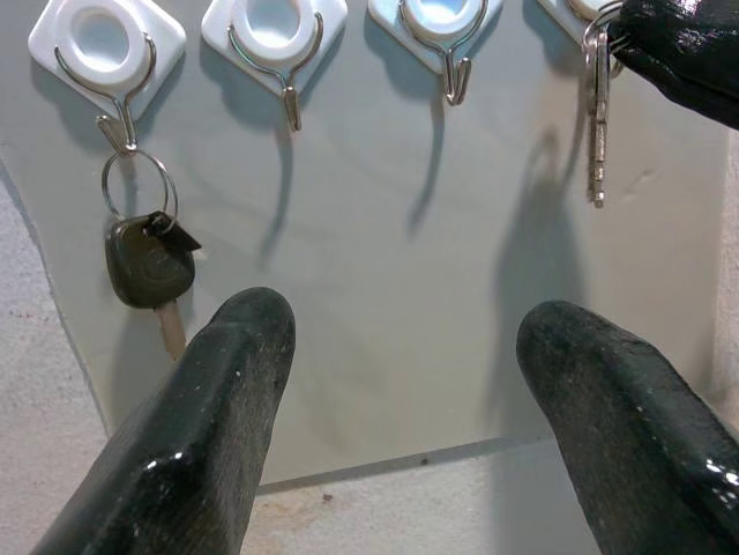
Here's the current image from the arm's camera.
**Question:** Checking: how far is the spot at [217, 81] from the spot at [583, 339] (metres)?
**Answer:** Around 0.16 m.

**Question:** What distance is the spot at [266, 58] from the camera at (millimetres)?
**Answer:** The camera is 174 mm from the spot at [266, 58].

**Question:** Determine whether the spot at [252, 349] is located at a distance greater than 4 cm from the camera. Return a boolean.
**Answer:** true

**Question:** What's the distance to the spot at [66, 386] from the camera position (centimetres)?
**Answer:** I'd say 21 cm.

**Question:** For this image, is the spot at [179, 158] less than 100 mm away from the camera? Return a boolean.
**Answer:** false

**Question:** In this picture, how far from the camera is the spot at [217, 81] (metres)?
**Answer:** Close to 0.18 m.

